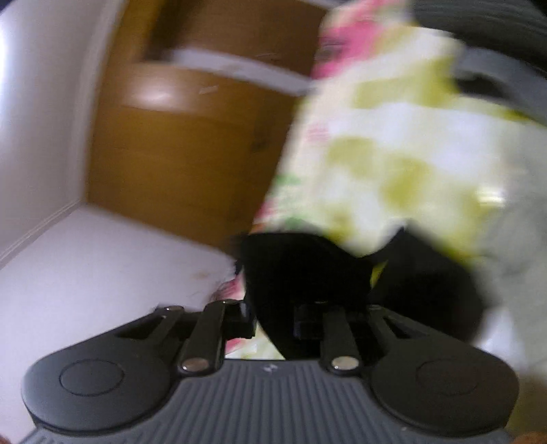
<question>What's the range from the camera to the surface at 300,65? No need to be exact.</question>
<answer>It's roughly 221 cm from the lens.</answer>
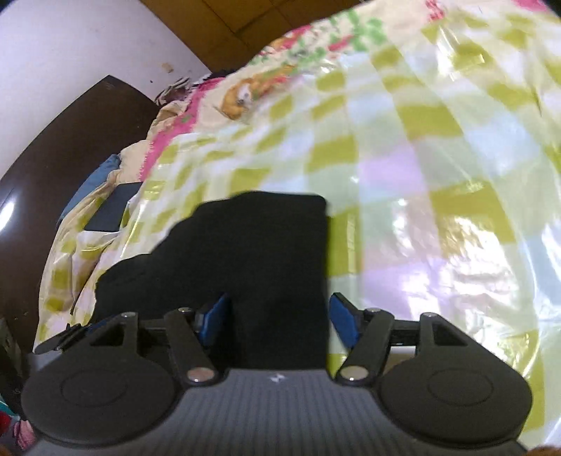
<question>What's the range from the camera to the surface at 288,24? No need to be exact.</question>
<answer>It's roughly 155 cm from the lens.</answer>
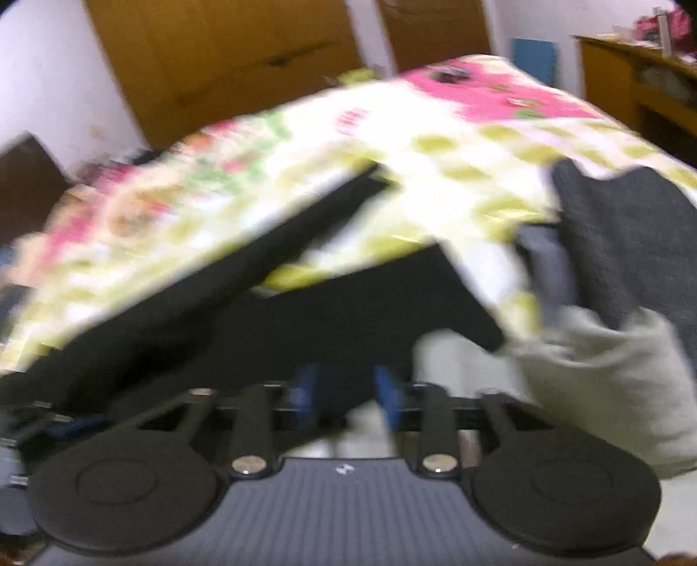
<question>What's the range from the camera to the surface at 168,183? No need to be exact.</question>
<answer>It's roughly 74 cm from the lens.</answer>
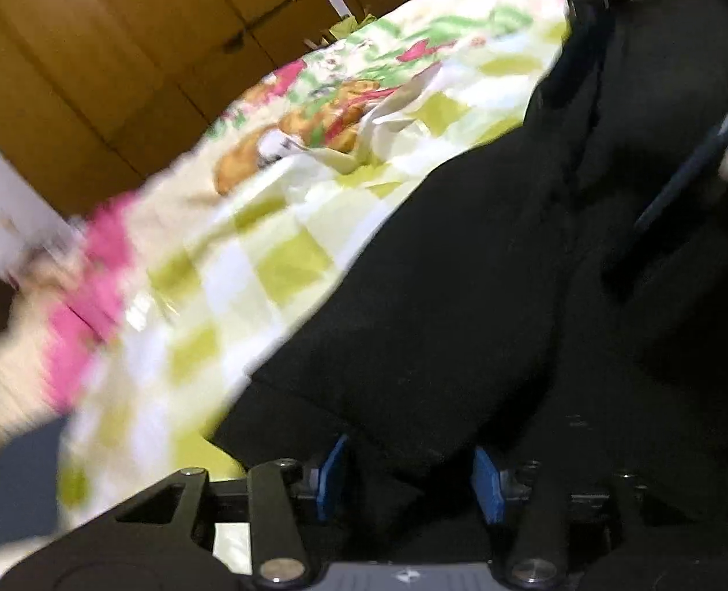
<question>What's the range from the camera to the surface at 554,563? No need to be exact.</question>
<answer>It's roughly 5 cm from the lens.</answer>
